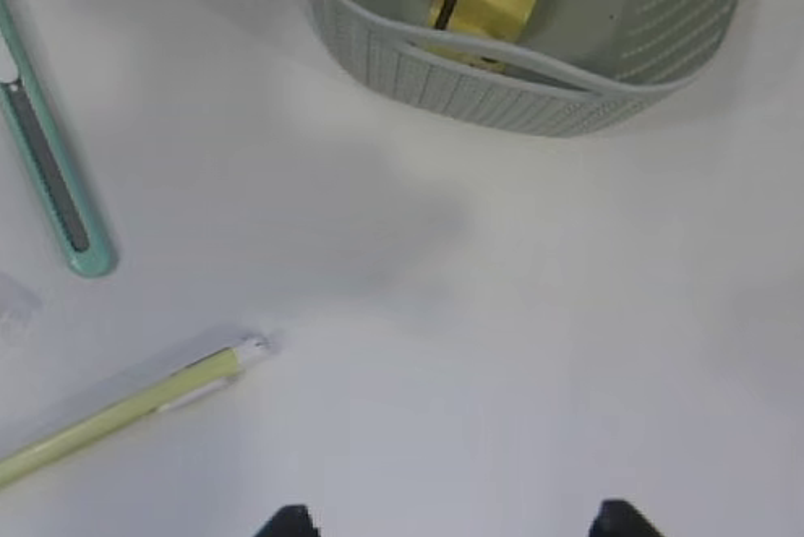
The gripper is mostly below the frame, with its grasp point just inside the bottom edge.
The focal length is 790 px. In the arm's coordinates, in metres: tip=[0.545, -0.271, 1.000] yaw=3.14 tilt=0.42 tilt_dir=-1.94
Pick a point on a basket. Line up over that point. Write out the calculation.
Basket: at (470, 90)
Where the gripper would land: (358, 404)
Offset right in the picture: about 0.038 m
Offset up in the picture: about 0.115 m
Picture right, in the arm's axes = (cos(yaw), sin(yaw)) = (cos(3.14), sin(3.14)) = (-1.000, 0.002)
Picture up, in the arm's axes = (-sin(yaw), cos(yaw)) = (-0.002, -1.000)
Move = offset right * picture right + offset up * picture up = 0.038 * (-1.000, 0.002) + 0.115 * (-0.002, -1.000) = (-0.038, -0.115) m
Target = tip + move = (0.545, -0.271) + (-0.038, -0.115) = (0.507, -0.386) m
Length of the move = sqrt((-0.038)^2 + (-0.115)^2) = 0.121 m
Already lined up (within 0.02 m)? 0.121 >= 0.02, so no
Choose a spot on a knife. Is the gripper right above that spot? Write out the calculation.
Knife: at (33, 137)
Where the gripper would land: (358, 404)
Offset right in the picture: about -0.121 m
Offset up in the picture: about 0.104 m
Picture right, in the arm's axes = (cos(yaw), sin(yaw)) = (cos(3.14), sin(3.14)) = (-1.000, 0.002)
Picture up, in the arm's axes = (-sin(yaw), cos(yaw)) = (-0.002, -1.000)
Move = offset right * picture right + offset up * picture up = -0.121 * (-1.000, 0.002) + 0.104 * (-0.002, -1.000) = (0.121, -0.104) m
Target = tip + move = (0.545, -0.271) + (0.121, -0.104) = (0.666, -0.375) m
Length of the move = sqrt(0.121^2 + (-0.104)^2) = 0.160 m
Lined up (within 0.02 m)? 0.160 >= 0.02, so no
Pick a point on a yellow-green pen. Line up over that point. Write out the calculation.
Yellow-green pen: at (99, 425)
Where the gripper would land: (358, 404)
Offset right in the picture: about -0.097 m
Offset up in the picture: about -0.005 m
Picture right, in the arm's axes = (cos(yaw), sin(yaw)) = (cos(3.14), sin(3.14)) = (-1.000, 0.002)
Picture up, in the arm's axes = (-sin(yaw), cos(yaw)) = (-0.002, -1.000)
Move = offset right * picture right + offset up * picture up = -0.097 * (-1.000, 0.002) + (-0.005) * (-0.002, -1.000) = (0.097, 0.005) m
Target = tip + move = (0.545, -0.271) + (0.097, 0.005) = (0.642, -0.266) m
Length of the move = sqrt(0.097^2 + 0.005^2) = 0.097 m
Already lined up (within 0.02 m)? 0.097 >= 0.02, so no
